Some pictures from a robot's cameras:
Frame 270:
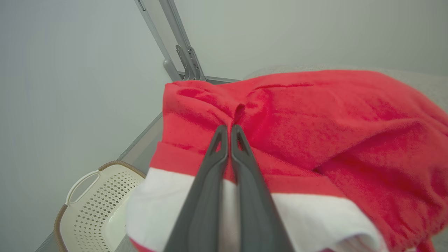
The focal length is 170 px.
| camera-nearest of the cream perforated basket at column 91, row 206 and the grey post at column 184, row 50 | the cream perforated basket |
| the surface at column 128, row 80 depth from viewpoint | 59.5 cm |
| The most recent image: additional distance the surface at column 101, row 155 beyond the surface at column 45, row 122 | 14.5 cm |
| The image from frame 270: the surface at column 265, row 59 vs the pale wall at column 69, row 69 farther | the surface at column 265, row 59 |
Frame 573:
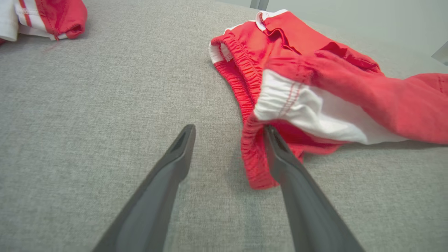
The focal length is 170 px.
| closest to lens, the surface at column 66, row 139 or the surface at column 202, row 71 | the surface at column 66, row 139 |
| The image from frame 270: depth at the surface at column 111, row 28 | 51.4 cm |
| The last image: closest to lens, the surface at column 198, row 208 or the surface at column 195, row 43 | the surface at column 198, row 208 |
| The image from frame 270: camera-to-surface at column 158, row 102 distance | 72.1 cm |
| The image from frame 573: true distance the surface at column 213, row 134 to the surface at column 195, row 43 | 12.8 cm |
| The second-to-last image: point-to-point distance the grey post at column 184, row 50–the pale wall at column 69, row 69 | 40.9 cm |
